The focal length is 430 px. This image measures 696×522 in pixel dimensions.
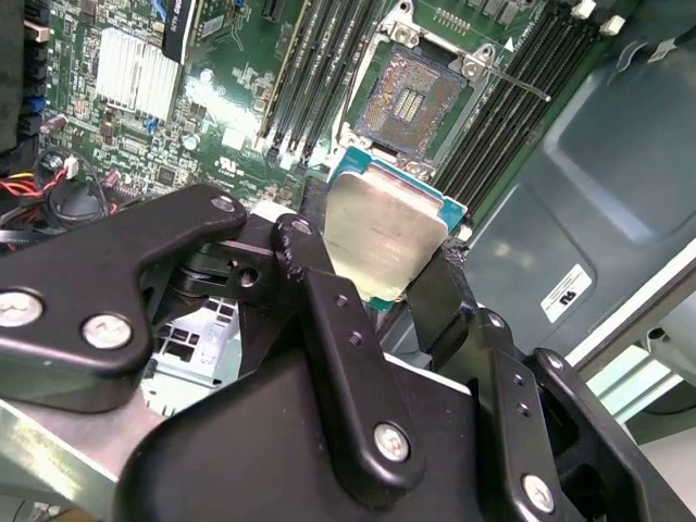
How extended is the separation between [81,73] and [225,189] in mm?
111

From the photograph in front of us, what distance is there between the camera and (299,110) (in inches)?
10.72

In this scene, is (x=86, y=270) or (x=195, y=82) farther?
(x=195, y=82)

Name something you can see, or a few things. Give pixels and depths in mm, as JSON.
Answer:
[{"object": "cpu", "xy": [383, 238], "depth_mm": 149}]

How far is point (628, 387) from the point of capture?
0.458 metres

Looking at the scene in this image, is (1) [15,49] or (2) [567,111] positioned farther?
(2) [567,111]

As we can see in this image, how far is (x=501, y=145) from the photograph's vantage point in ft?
0.933

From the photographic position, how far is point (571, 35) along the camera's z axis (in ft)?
0.806

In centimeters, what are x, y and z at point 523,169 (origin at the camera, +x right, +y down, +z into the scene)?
(12.1, -6.1, 29.2)

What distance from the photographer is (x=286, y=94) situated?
266 mm

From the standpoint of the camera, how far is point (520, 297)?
0.252m

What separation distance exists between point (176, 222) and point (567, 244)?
21.0 cm

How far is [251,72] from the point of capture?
26.2 cm

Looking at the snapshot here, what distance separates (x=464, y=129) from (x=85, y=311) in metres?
0.265

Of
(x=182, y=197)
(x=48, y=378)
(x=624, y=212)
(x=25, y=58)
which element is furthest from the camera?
(x=25, y=58)

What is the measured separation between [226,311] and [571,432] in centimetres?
29.5

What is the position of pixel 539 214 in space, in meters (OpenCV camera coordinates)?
(0.118, -0.027, 0.261)

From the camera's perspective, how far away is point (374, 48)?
0.253 meters
